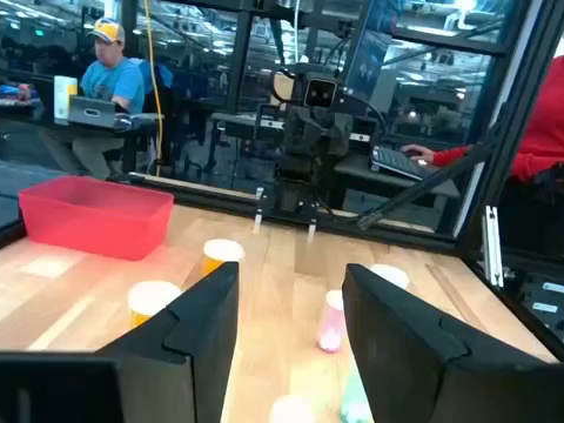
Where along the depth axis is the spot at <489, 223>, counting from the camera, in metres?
~0.722 m
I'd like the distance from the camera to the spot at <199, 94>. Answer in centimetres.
~314.1 cm
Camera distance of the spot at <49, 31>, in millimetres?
~2921 mm
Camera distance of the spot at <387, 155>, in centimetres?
~131.5 cm
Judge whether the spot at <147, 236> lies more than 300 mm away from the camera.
yes
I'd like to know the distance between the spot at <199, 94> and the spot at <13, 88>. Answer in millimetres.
~1354 mm
